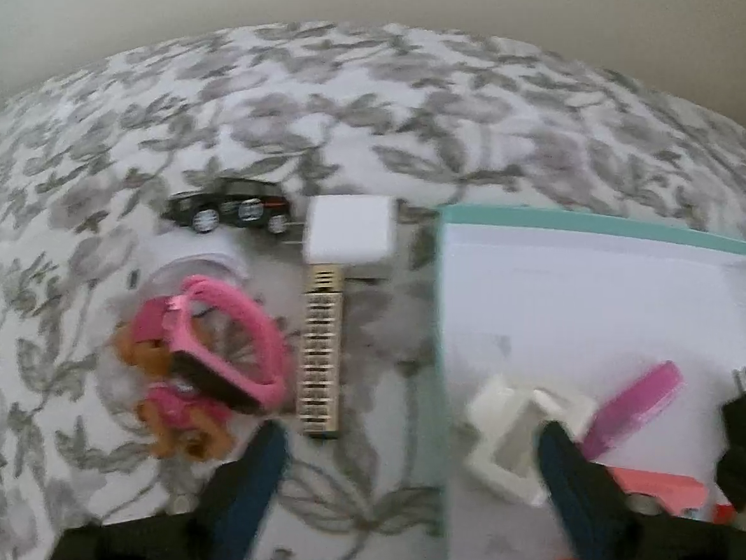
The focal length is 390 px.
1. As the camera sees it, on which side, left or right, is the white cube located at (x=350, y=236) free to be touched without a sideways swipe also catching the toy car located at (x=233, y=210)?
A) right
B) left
A
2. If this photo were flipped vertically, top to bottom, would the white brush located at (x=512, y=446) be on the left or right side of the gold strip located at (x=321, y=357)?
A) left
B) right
B
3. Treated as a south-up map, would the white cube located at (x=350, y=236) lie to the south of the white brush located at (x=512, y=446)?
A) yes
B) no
A
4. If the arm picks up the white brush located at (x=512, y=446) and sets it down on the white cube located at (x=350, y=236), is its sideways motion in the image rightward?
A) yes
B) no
B
